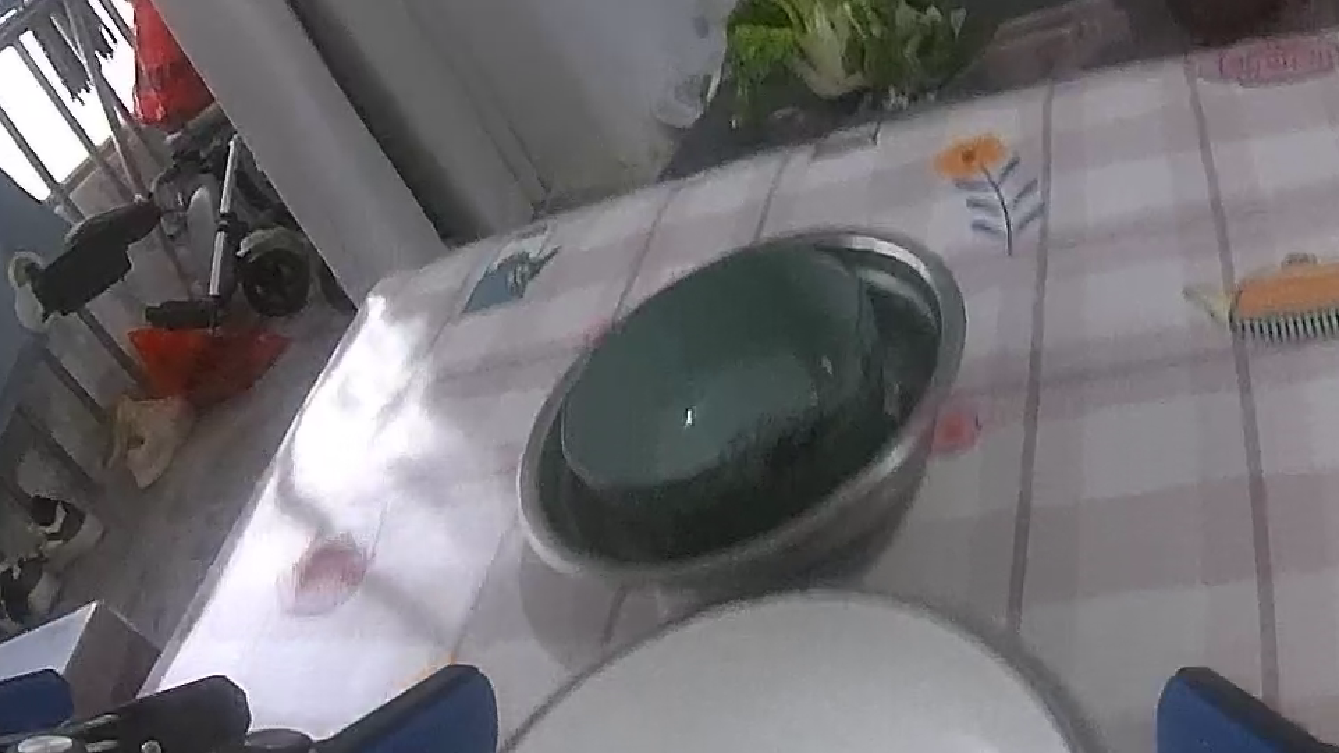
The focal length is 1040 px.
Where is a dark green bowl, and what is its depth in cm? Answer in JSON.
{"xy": [717, 393], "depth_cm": 39.6}
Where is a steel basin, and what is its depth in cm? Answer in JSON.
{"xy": [890, 476], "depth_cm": 30.1}
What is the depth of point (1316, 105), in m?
0.415
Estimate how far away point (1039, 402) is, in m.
0.359
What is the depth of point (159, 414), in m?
2.006
